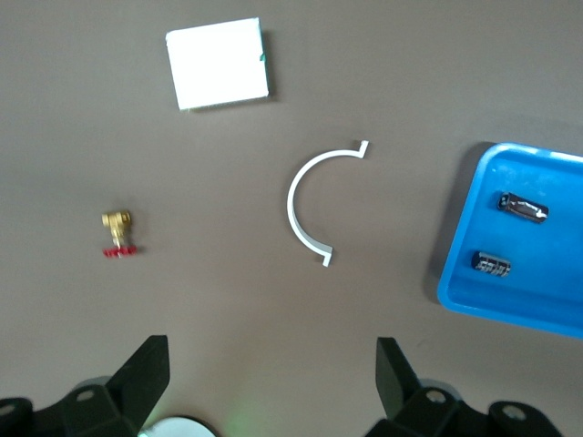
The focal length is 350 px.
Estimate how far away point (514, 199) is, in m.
0.505
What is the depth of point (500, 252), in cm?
55.0
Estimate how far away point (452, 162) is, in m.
0.525
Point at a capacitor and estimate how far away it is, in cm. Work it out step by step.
Pixel: (523, 207)
Edges: (499, 199), (547, 216)
Size in pixels = √((547 − 499)² + (216 − 199)²) = 51 px
True size ≈ 6.9 cm
Distance from the camera = focal length × true size / size in pixels = 350 × 6.9 / 51 = 47.4 cm
